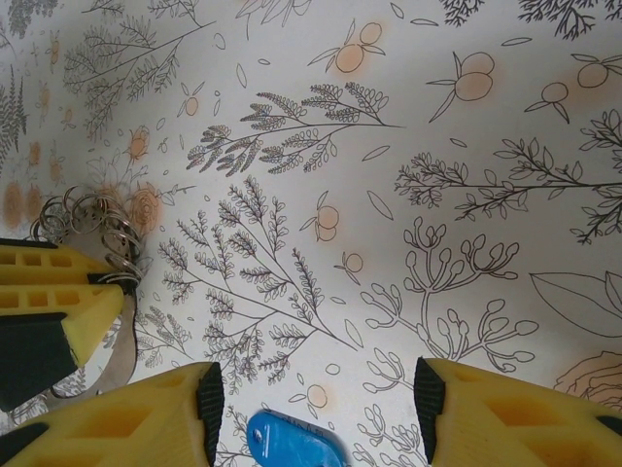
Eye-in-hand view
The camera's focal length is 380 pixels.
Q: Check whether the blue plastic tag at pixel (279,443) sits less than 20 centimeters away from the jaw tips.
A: yes
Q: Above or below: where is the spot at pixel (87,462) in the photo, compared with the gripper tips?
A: below
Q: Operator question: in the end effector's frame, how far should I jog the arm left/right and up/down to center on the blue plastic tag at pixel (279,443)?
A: left 1.5 centimeters and down 7.1 centimeters
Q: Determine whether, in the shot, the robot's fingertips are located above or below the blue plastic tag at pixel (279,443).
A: above
